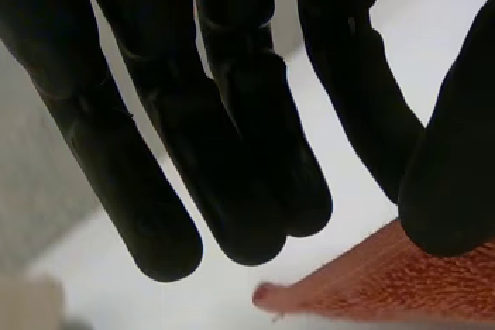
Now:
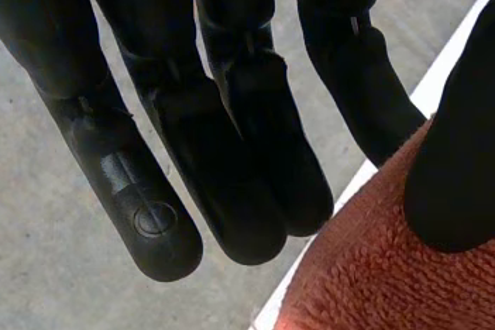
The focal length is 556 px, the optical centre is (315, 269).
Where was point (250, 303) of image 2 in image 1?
[24, 254]
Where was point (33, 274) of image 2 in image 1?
out of view
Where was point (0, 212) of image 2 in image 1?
out of view
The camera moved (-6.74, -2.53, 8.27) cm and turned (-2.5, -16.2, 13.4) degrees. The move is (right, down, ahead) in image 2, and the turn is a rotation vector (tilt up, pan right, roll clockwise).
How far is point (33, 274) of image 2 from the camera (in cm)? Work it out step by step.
Match in image 1: out of view, so can't triangulate
Depth by eye ≈ 50.0 cm
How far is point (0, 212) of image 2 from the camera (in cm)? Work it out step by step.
Match in image 1: out of view, so can't triangulate
Depth by eye ≈ 48.3 cm
